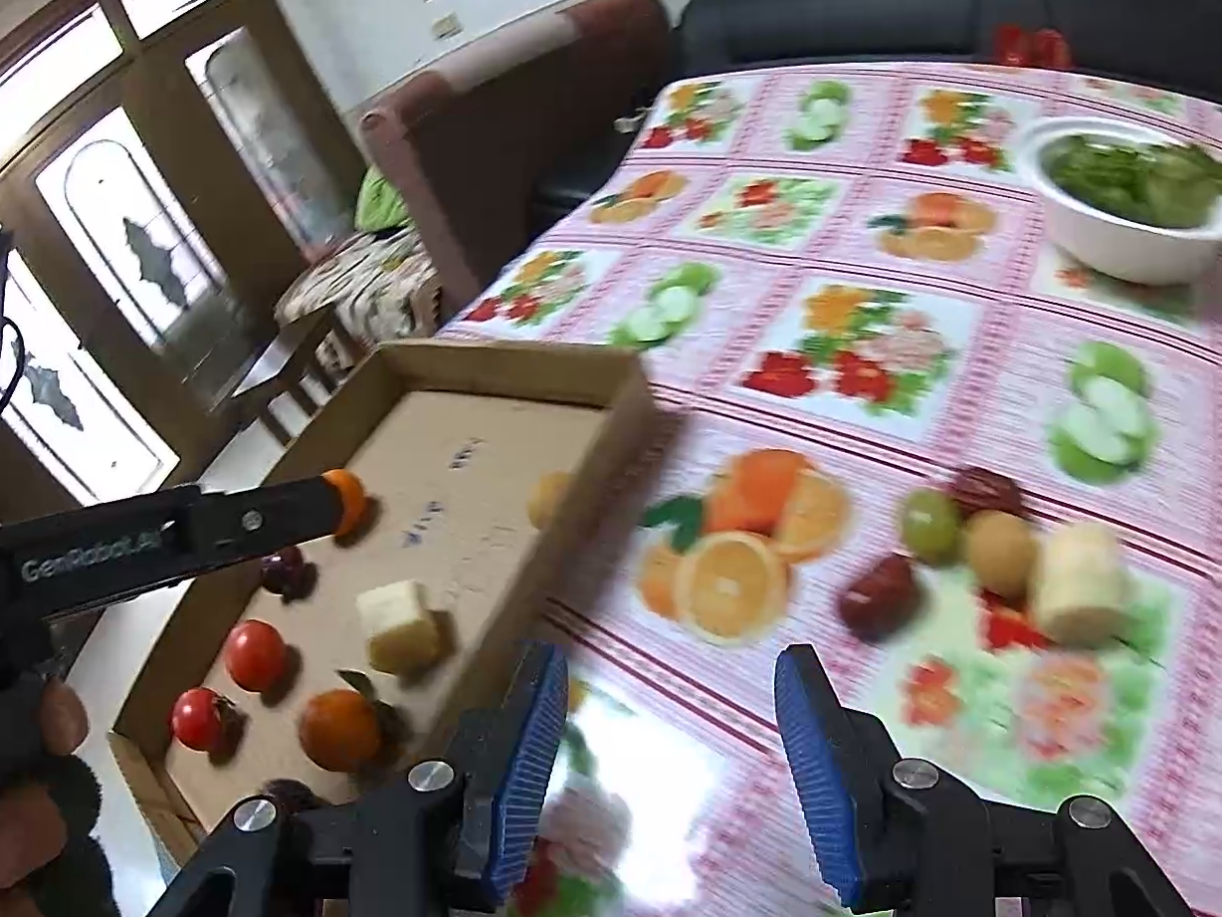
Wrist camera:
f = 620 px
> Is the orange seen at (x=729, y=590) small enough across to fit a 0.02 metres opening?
no
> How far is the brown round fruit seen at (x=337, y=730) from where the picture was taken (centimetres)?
~19.1 centimetres
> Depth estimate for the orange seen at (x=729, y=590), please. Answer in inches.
~8.8 inches
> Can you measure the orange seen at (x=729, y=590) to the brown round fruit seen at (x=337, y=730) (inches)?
~6.2 inches
